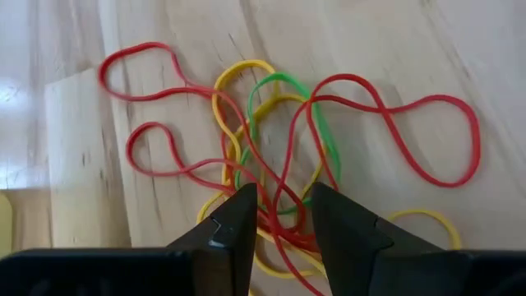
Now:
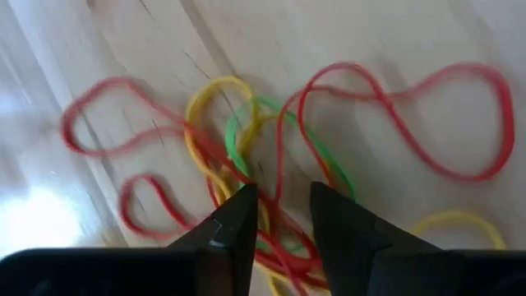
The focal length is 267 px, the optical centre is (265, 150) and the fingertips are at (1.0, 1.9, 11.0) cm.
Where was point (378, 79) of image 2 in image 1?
[380, 94]
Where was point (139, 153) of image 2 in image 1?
[163, 105]
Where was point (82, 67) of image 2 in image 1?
[137, 27]
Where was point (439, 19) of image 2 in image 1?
[434, 60]
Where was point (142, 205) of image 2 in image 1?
[149, 149]
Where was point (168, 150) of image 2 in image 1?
[191, 109]
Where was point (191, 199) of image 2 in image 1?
[200, 152]
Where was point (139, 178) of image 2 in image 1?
[155, 126]
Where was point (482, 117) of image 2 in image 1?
[457, 138]
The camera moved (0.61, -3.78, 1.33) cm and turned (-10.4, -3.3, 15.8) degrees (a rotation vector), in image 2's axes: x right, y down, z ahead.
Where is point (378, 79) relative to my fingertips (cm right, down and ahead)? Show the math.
Match in image 1: (380, 94)
Lens distortion: small
Corrected for the turn = (380, 94) rotated by (10.4, 3.3, -15.8) degrees = (379, 4)
Parallax in y = 4 − 79 = -75 px
Pixels from centre = 4 − 150 = -146 px
Depth = (focal length × move down − pixels from centre × move ahead) ÷ parallax = (267 × (-3.78) − (-146) × 1.33) ÷ (-75) = (-1009.26 − (-194.18)) ÷ (-75) = -815.08 ÷ (-75) = 10.9 cm
Right of the camera = (x − centre x) × depth ÷ focal length = (378 − 265) × 10.9 ÷ 267 = 4.6 cm
Down from the camera = (y − centre y) × depth ÷ focal length = (79 − 150) × 10.9 ÷ 267 = -2.9 cm
From the fingertips = (right, down, depth) − fingertips = (4.6, -2.9, 10.9) − (1.0, 1.9, 11.0) = (3.6, -4.8, -0.1) cm
Between the fingers? no
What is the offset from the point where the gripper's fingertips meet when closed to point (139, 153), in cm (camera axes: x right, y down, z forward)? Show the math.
Match in image 1: (163, 105)
Lens distortion: small
Corrected for the turn = (163, 105) rotated by (10.4, 3.3, -15.8) degrees = (161, 84)
Parallax in y = 84 − 153 = -69 px
Pixels from centre = 84 − 150 = -66 px
Depth = (focal length × move down − pixels from centre × move ahead) ÷ parallax = (267 × (-3.78) − (-66) × 1.33) ÷ (-69) = (-1009.26 − (-87.78)) ÷ (-69) = -921.48 ÷ (-69) = 13.4 cm
Right of the camera = (x − centre x) × depth ÷ focal length = (139 − 265) × 13.4 ÷ 267 = -6.3 cm
Down from the camera = (y − centre y) × depth ÷ focal length = (153 − 150) × 13.4 ÷ 267 = 0.2 cm
From the fingertips = (right, down, depth) − fingertips = (-6.3, 0.2, 13.4) − (1.0, 1.9, 11.0) = (-7.3, -1.7, 2.4) cm
Between the fingers? no
